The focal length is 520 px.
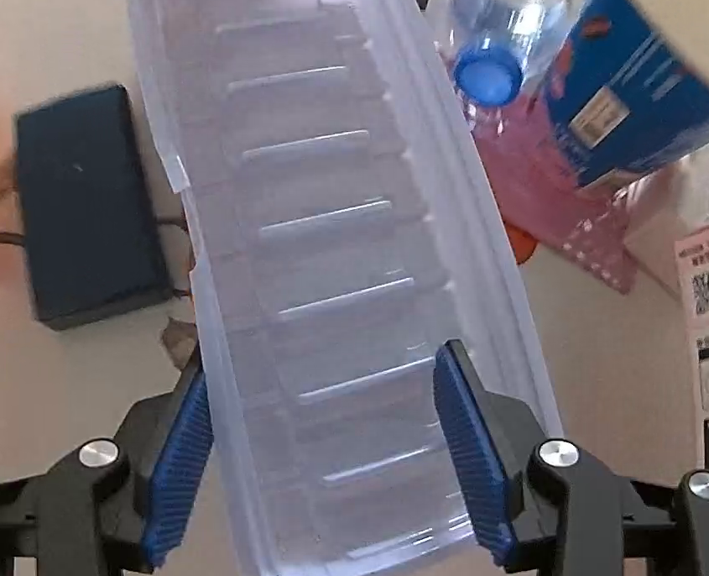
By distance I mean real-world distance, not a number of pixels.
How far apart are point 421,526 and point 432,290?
0.061 metres

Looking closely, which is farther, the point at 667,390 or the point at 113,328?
the point at 667,390

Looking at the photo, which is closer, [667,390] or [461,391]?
[461,391]

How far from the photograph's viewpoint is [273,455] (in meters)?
0.113

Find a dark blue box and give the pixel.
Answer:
[90,206]

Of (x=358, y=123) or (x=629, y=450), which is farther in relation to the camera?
(x=629, y=450)

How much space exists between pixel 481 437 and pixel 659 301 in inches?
8.09

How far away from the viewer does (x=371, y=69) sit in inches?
5.45

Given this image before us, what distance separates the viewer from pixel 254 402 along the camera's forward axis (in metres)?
0.113

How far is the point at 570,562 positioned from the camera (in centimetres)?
5.3

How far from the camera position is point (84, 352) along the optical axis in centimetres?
17.5

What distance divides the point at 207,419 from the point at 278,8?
4.54 inches

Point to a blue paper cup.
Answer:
[656,72]

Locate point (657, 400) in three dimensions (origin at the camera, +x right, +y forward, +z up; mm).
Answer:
(148, 218, -58)

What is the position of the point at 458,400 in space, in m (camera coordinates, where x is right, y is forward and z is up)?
(0.020, 0.097, -0.022)

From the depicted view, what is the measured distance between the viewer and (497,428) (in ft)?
0.280

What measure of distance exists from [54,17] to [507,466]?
0.266 meters

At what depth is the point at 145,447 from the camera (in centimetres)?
7.8

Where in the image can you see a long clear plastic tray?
[329,232]

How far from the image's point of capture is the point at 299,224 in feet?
0.411
